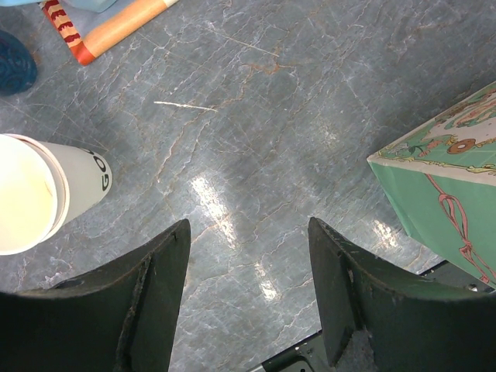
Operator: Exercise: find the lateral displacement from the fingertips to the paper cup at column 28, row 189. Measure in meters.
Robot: Approximately 0.162 meters left.
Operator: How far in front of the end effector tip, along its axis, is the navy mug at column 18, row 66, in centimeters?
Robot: 19.5 centimeters.
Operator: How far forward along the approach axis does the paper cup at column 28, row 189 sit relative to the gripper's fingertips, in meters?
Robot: It's 0.058 meters.
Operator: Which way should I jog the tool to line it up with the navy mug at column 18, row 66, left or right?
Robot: left
